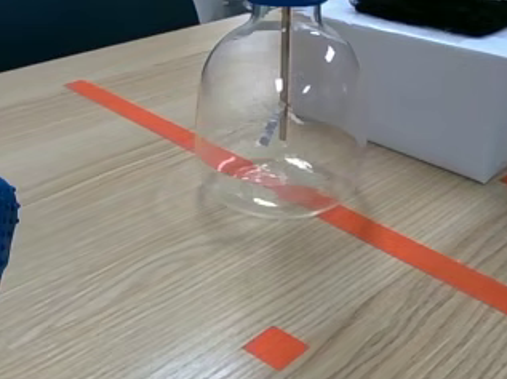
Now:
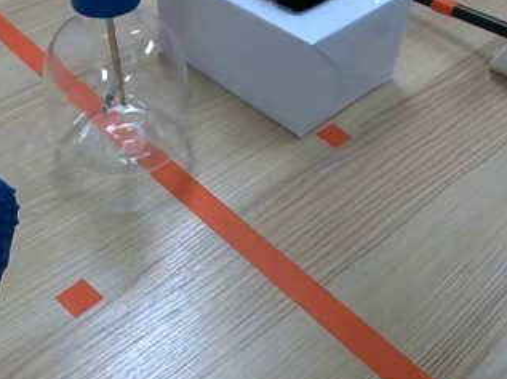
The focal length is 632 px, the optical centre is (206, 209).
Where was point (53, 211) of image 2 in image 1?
[211, 255]
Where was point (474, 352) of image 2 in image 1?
out of view
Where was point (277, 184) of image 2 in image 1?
[479, 226]
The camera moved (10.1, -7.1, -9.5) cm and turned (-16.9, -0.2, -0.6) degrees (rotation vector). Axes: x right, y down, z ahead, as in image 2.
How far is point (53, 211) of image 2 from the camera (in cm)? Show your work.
Same point in image 1: (211, 255)
Lens distortion: small
Without the rotation = (211, 255) rotated by (16.9, 0.2, 0.6) degrees = (214, 66)
Shift in x = 214 - 53 = 161 px
Pixels from centre = 214 - 206 = 8 px
Depth = (focal length · move right - pixels from centre · move ahead) / shift = (632 · 10.1 - 8 · (-9.5)) / 161 = (6383.2 - (-76)) / 161 = 6459.2 / 161 = 40.1 cm
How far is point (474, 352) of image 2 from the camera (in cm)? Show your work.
Same point in image 1: out of view, so can't triangulate
Estimated depth ≈ 33.8 cm
